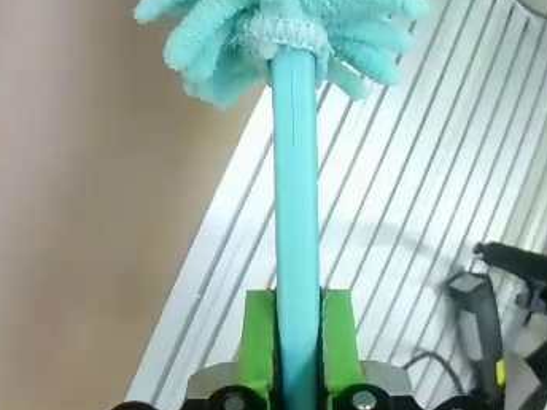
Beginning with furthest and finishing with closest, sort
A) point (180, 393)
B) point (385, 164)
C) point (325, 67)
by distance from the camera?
point (385, 164)
point (180, 393)
point (325, 67)

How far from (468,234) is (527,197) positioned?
4.23 inches

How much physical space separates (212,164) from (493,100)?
410 millimetres

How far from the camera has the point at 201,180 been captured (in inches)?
14.24

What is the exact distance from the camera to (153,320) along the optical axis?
36.2 centimetres

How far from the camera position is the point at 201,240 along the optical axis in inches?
20.51

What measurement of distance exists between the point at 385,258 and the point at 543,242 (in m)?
0.253

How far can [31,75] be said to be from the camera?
0.310 meters

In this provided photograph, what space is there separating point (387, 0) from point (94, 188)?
25.1 centimetres

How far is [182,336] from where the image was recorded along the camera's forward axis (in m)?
0.524

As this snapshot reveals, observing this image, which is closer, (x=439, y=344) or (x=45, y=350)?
(x=45, y=350)

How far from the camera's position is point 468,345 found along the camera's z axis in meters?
0.660

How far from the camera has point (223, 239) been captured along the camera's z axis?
52.8cm

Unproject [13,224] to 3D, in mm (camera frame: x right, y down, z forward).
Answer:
(-154, 13, 318)

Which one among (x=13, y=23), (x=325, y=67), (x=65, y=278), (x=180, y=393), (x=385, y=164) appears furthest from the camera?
(x=385, y=164)

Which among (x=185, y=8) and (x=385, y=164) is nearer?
(x=185, y=8)

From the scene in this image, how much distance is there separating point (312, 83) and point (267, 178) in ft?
1.333

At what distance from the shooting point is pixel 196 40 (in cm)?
12.2

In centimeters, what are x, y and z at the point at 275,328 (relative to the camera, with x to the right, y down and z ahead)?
(0.0, 3.0, 13.8)

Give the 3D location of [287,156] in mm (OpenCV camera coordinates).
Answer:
(3, -11, 130)

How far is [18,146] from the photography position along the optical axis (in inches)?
12.34

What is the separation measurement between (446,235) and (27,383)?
0.466m

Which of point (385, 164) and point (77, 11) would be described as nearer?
point (77, 11)
